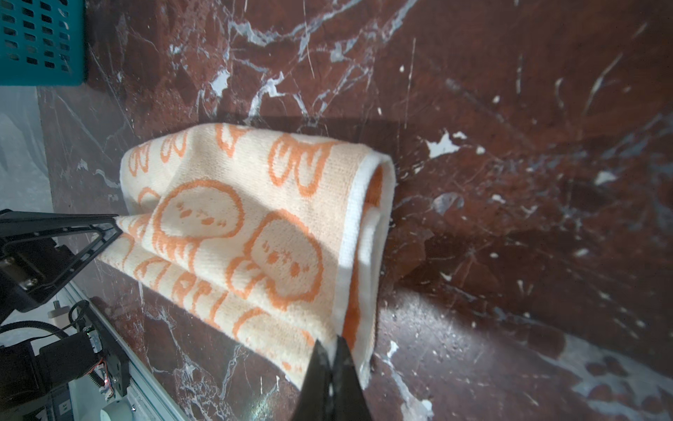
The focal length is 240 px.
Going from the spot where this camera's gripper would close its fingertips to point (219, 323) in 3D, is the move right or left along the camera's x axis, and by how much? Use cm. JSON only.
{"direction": "left", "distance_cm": 6.1}

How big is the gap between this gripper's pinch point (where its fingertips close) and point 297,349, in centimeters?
2.0

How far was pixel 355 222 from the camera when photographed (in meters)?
0.10

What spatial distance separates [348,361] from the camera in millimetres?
77

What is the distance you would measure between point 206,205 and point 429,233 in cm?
13.1

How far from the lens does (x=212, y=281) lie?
0.433 ft

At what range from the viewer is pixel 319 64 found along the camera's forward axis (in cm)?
12.9

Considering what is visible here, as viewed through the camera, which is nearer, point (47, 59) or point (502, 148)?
point (502, 148)

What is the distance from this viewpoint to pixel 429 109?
104 mm

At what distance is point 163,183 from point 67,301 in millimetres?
602

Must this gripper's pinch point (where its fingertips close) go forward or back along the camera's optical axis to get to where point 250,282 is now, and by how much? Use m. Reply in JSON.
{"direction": "forward", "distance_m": 0.024}

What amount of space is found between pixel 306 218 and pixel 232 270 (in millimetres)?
48

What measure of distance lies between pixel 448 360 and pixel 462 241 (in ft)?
0.18

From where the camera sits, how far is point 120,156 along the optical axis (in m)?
0.28

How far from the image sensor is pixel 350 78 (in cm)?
12.0

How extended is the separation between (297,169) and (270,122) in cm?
5.9

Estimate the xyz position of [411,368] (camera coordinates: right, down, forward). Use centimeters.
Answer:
(4.3, 7.6, 12.3)

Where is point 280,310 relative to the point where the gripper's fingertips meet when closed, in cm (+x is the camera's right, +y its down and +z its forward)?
(-2.0, -0.9, 1.2)

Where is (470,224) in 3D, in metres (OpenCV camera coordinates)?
(0.061, 0.005, 0.101)

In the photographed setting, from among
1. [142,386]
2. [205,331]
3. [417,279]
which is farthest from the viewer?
[142,386]

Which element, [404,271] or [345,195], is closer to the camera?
[345,195]

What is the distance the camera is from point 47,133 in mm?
439

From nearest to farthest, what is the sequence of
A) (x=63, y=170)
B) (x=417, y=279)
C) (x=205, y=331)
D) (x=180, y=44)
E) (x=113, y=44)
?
(x=417, y=279)
(x=180, y=44)
(x=205, y=331)
(x=113, y=44)
(x=63, y=170)

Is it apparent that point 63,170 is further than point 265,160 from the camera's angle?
Yes

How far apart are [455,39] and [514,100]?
0.03m

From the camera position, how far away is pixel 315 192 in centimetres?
10.6

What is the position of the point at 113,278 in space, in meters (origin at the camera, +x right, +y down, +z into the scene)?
(-0.317, 0.092, 0.349)
